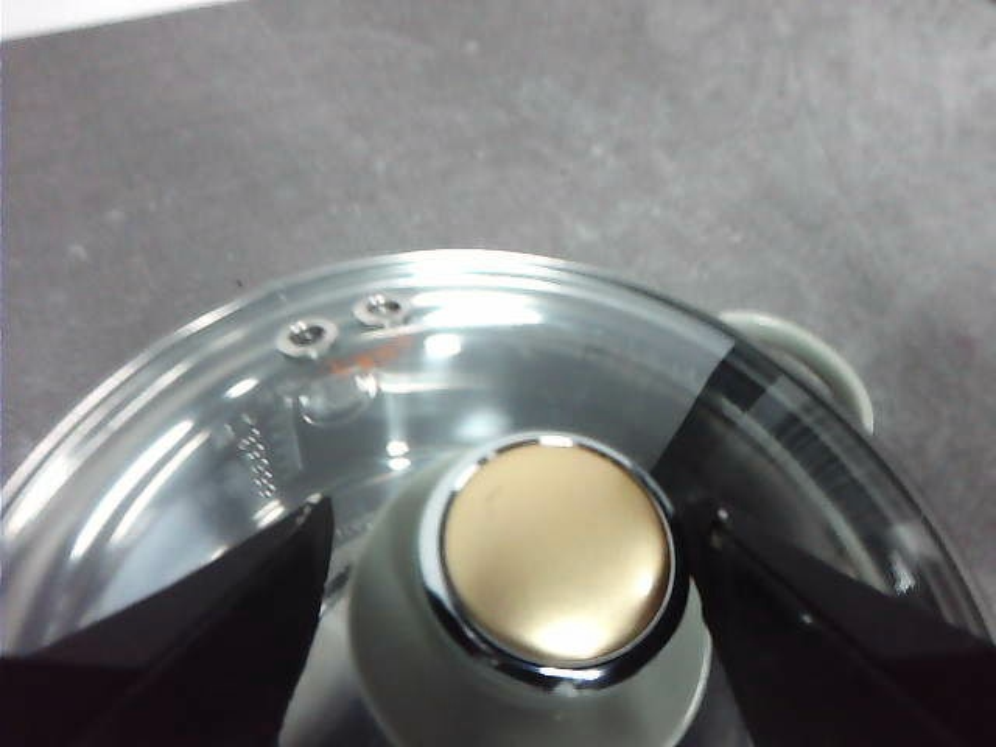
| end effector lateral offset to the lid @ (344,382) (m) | left 0.05 |
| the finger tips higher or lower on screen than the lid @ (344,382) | lower |
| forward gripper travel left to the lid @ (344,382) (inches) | 3 |
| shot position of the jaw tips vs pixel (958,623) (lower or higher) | higher |
